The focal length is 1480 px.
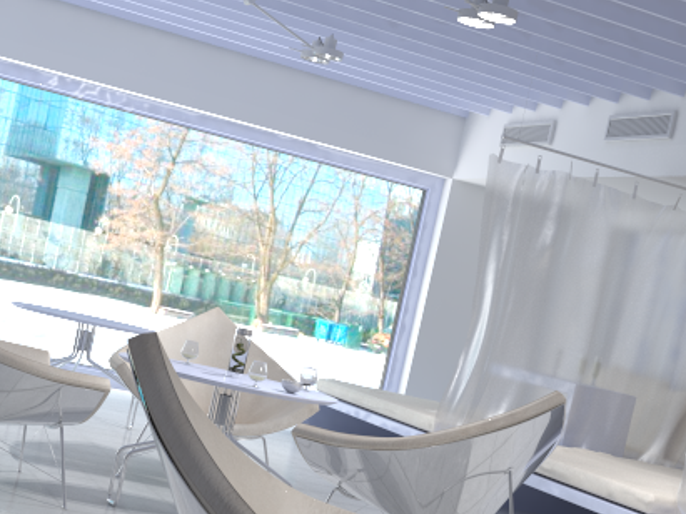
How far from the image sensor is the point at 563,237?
8144 mm

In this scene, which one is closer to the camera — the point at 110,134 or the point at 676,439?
the point at 676,439

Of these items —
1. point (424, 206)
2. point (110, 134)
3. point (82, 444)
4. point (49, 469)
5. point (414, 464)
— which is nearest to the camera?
point (414, 464)

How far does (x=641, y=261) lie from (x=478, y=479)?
3.94 meters

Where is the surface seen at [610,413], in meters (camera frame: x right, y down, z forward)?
(1.53, 0.89, 8.38)

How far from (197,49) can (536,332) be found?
349 centimetres

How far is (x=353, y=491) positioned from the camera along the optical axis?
487 centimetres

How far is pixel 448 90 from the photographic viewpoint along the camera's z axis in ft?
33.4

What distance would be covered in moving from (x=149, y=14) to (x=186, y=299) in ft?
10.0

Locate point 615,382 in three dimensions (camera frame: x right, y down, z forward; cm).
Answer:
(155, 72, 839)

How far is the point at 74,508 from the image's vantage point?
16.6ft

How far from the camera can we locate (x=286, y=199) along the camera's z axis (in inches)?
490

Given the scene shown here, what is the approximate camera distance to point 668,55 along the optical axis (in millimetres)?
7532

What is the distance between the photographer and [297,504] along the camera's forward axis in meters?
2.73

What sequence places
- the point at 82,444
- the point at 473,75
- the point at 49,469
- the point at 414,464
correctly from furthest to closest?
the point at 473,75 → the point at 82,444 → the point at 49,469 → the point at 414,464

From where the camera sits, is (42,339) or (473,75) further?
(42,339)

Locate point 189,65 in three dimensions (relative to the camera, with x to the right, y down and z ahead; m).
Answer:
(-1.04, -1.29, 10.28)

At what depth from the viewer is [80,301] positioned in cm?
1186

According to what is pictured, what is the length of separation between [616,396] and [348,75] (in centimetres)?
343

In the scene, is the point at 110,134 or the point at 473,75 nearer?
the point at 473,75

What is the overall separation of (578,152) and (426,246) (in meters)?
2.04

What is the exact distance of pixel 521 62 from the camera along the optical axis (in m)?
8.80

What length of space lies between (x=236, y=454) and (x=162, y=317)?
31.4ft
